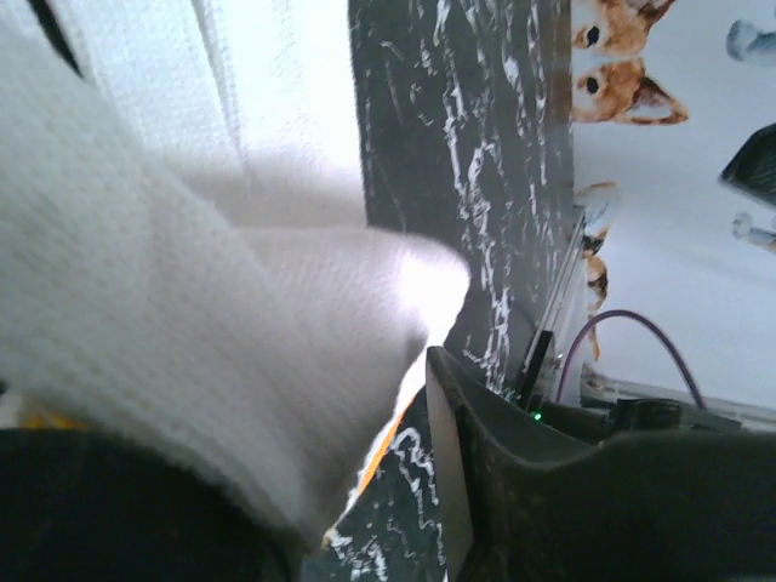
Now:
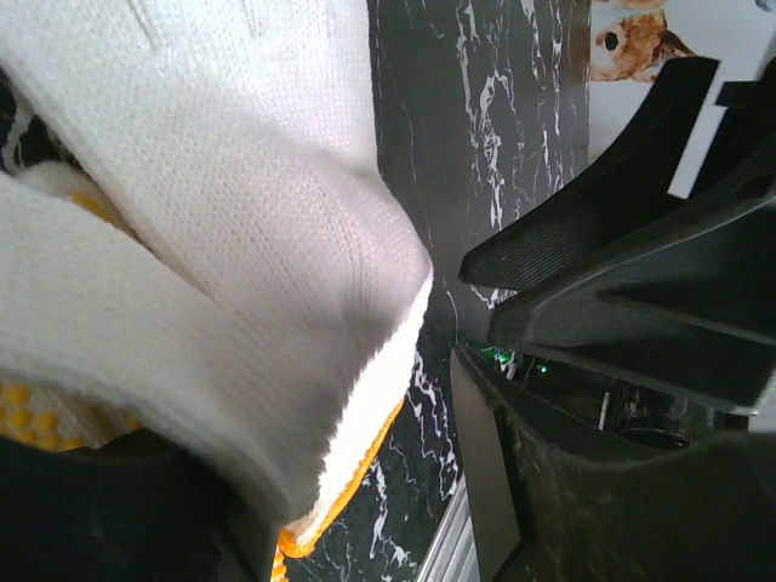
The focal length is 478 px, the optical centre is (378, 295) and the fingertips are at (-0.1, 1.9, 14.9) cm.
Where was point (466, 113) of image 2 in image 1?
[455, 189]
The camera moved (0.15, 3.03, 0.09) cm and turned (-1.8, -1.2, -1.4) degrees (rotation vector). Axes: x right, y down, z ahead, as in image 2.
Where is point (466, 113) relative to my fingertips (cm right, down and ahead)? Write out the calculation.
Match in image 1: (455, 189)
Lens distortion: small
Corrected for the turn = (455, 189) rotated by (1.8, 1.2, 1.4) degrees = (469, 175)
Shift in y = 175 − 113 = 62 px
Pixels from centre = 175 − 295 = -120 px
Depth = (focal length × move down − pixels from centre × move ahead) ÷ shift = (478 × 3.03 − (-120) × 0.09) ÷ 62 = (1448.34 − (-10.8)) ÷ 62 = 1459.14 ÷ 62 = 23.5 cm
Right of the camera = (x − centre x) × depth ÷ focal length = (466 − 378) × 23.5 ÷ 478 = 4.3 cm
Down from the camera = (y − centre y) × depth ÷ focal length = (113 − 295) × 23.5 ÷ 478 = -8.9 cm
From the fingertips = (right, down, depth) − fingertips = (4.3, -8.9, 23.5) − (-0.1, 1.9, 14.9) = (4.4, -10.8, 8.6) cm
Between the fingers? no
